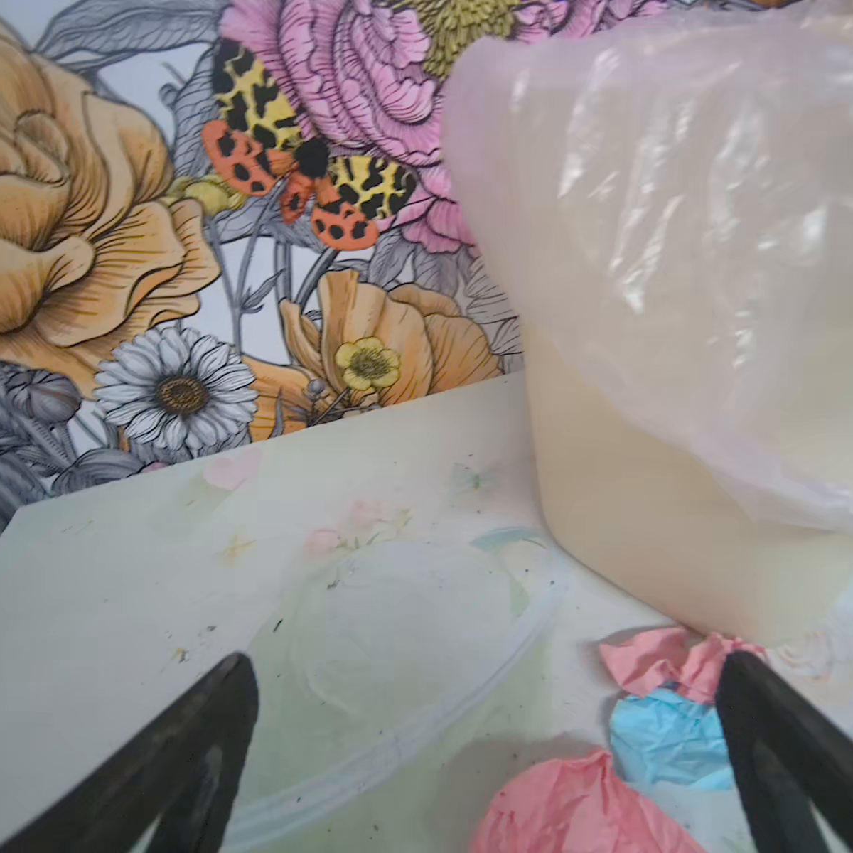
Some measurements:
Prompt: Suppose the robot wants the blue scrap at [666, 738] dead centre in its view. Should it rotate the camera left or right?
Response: Right

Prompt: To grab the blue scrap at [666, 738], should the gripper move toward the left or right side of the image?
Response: Right

